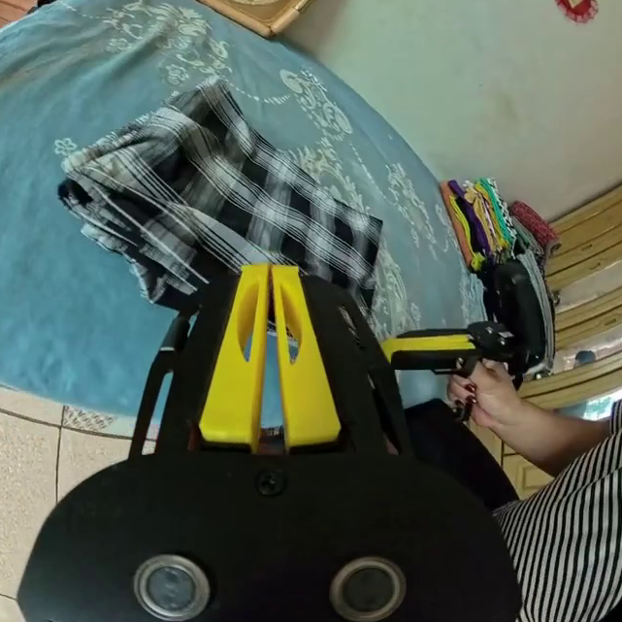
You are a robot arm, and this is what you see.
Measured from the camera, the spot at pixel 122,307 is 19 cm away.
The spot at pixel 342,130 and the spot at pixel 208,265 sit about 60 cm from each other.
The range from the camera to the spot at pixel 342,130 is 61 cm.
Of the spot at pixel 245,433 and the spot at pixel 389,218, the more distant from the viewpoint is the spot at pixel 389,218.
